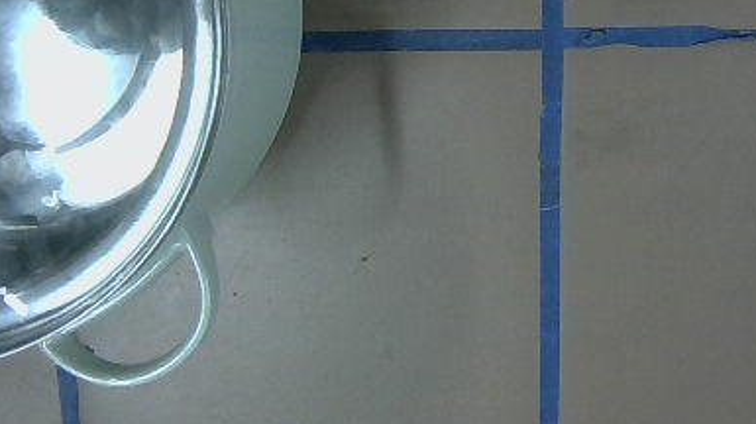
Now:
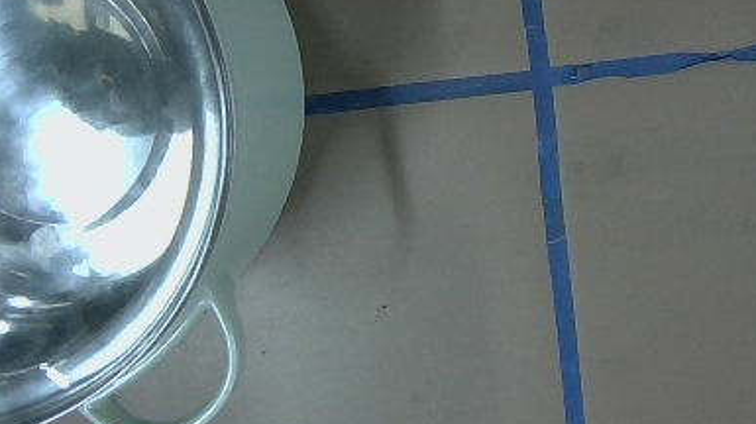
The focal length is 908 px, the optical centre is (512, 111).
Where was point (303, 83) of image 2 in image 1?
[302, 18]
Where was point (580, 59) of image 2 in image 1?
[595, 23]
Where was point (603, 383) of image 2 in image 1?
[583, 357]
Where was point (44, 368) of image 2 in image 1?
[3, 294]
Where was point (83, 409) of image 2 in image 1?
[42, 345]
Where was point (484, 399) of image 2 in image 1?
[458, 362]
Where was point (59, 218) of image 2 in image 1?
[31, 136]
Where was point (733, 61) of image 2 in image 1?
[754, 41]
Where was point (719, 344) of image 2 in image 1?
[705, 329]
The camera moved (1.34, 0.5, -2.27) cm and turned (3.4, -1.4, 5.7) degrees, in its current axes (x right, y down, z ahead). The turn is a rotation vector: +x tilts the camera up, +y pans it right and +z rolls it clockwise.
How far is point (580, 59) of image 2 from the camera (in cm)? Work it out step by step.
Match in image 1: (595, 23)
Lens distortion: small
Corrected for the turn = (595, 23) rotated by (-3.4, 1.4, -5.7) degrees = (611, 68)
Disparity in x = 611 - 580 = 31 px
Pixels from centre = 611 - 512 = 99 px
Depth = (focal length * move right - pixels from centre * move ahead) / disparity = (908 * 1.34 - 99 * (-2.27)) / 31 = (1216.72 - (-224.73)) / 31 = 1441.45 / 31 = 46.5 cm
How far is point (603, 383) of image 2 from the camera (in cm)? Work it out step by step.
Match in image 1: (583, 357)
Lens distortion: small
Corrected for the turn = (583, 357) rotated by (-3.4, 1.4, -5.7) degrees = (634, 407)
Disparity in x = 634 - 603 = 31 px
Pixels from centre = 634 - 512 = 122 px
Depth = (focal length * move right - pixels from centre * move ahead) / disparity = (908 * 1.34 - 122 * (-2.27)) / 31 = (1216.72 - (-276.94)) / 31 = 1493.66 / 31 = 48.2 cm
